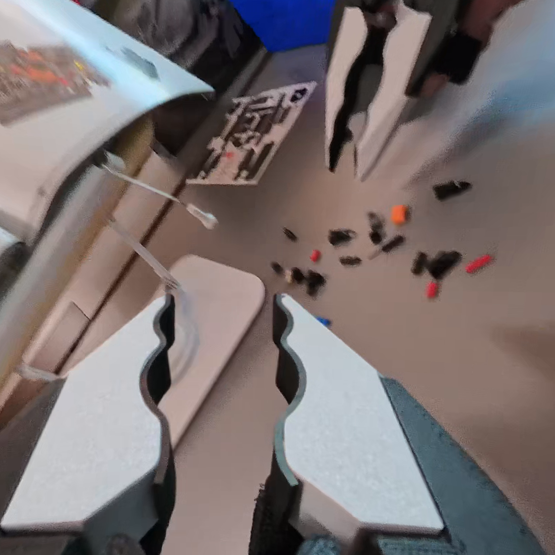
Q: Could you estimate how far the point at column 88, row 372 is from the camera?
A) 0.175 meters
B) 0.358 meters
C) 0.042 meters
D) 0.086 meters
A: D
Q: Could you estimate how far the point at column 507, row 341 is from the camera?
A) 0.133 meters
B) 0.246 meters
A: B
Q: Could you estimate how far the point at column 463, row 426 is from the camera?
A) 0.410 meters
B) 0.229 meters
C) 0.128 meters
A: B
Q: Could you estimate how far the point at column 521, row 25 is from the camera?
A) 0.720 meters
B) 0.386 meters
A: B
